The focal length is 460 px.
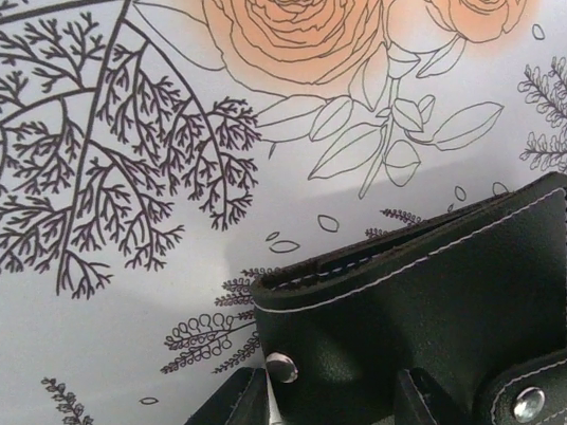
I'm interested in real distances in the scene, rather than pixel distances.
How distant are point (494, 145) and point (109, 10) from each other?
83mm

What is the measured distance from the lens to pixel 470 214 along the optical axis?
9.3cm

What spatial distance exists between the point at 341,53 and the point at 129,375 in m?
0.072

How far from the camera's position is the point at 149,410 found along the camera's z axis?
0.090m

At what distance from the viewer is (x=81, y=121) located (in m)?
0.073

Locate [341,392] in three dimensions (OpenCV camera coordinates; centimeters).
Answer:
(1.1, 3.6, 8.9)

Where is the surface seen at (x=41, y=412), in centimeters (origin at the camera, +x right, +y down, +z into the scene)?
(-4.2, 3.5, 8.2)

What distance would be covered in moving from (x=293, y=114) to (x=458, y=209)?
4.7 centimetres

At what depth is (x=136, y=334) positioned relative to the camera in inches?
3.35

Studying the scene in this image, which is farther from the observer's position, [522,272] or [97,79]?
[522,272]

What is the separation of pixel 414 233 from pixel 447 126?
0.025 metres

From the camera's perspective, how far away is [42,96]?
0.071 meters

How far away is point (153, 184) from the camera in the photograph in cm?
7.9

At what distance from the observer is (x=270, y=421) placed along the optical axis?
3.92 inches

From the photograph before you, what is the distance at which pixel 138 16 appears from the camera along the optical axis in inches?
2.85

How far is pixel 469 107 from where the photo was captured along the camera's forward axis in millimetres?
99

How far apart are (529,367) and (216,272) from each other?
77mm

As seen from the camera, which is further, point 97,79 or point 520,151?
point 520,151

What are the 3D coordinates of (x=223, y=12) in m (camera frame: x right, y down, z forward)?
(-0.009, -0.033, 0.076)
